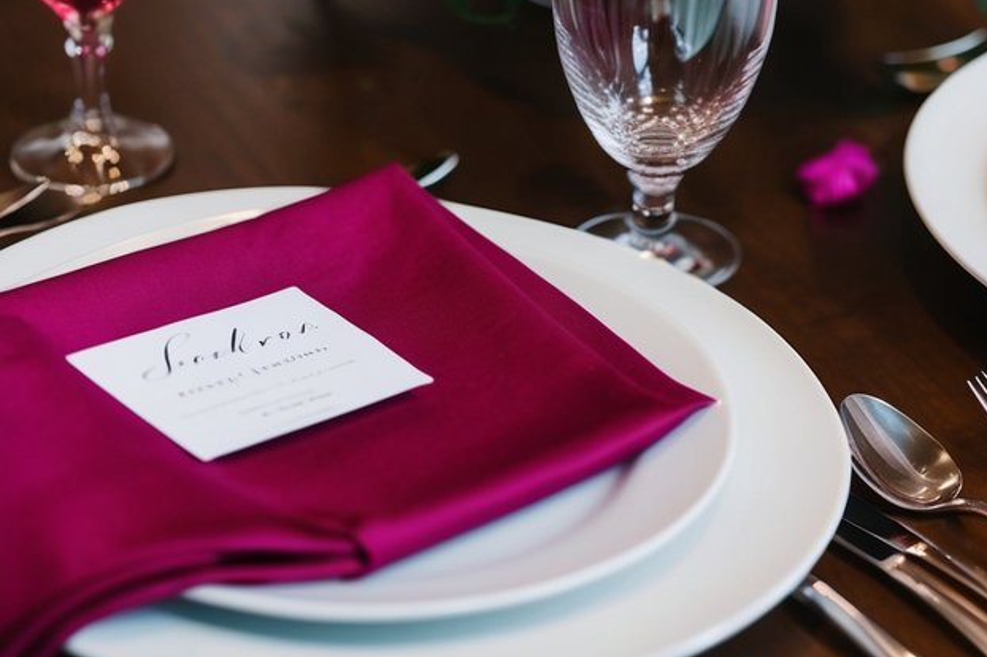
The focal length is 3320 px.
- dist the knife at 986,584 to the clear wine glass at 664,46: 9.4 in
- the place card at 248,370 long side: 4.7 in
